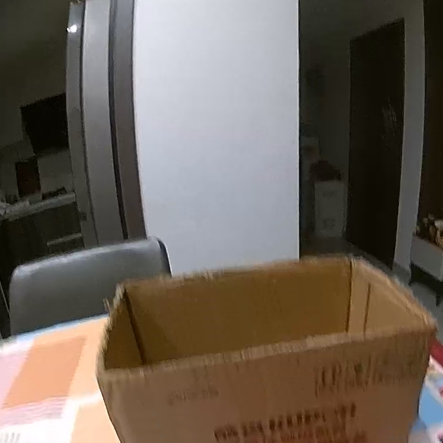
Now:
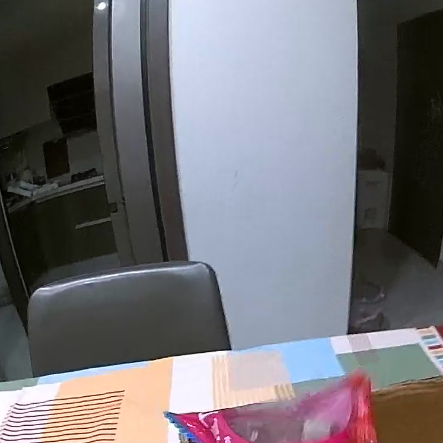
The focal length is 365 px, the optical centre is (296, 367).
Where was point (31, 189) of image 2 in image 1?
[4, 207]
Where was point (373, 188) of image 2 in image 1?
[330, 198]
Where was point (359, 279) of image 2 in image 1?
hidden
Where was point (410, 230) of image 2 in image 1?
[364, 236]
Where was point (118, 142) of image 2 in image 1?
[88, 155]
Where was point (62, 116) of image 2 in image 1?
[34, 136]
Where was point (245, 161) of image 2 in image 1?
[199, 168]
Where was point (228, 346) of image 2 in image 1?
hidden
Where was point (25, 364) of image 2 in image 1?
hidden
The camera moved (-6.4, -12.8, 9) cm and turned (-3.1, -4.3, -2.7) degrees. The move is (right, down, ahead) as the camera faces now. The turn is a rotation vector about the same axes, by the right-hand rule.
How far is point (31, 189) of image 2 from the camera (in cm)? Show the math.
Match in image 1: (4, 207)
Lens distortion: too large to triangulate
Depth ≈ 234.8 cm
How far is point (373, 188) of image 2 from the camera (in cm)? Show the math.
Match in image 1: (330, 198)
Lens distortion: too large to triangulate
Depth ≈ 305.2 cm
